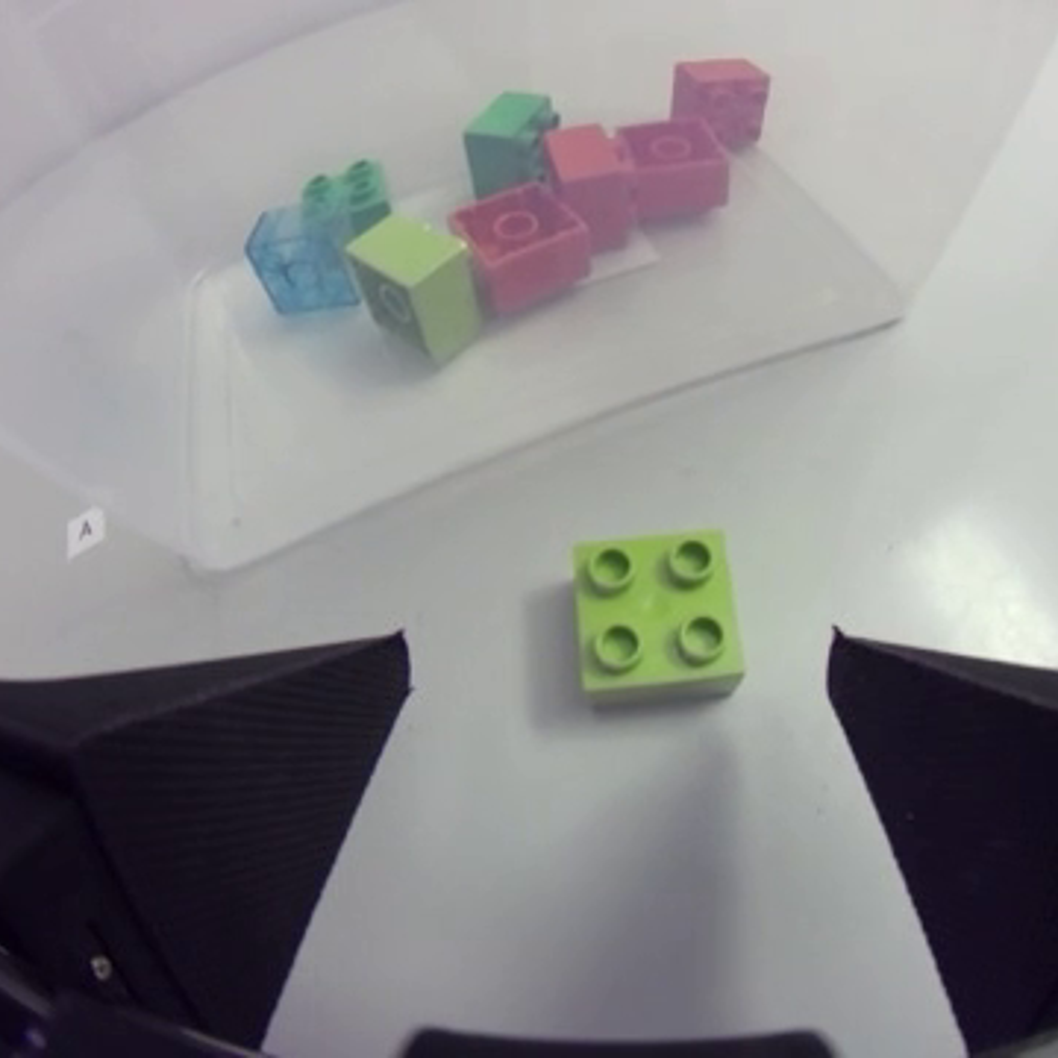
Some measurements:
the lime green duplo brick span across:
3 centimeters
depth of the lime green duplo brick:
13 centimeters
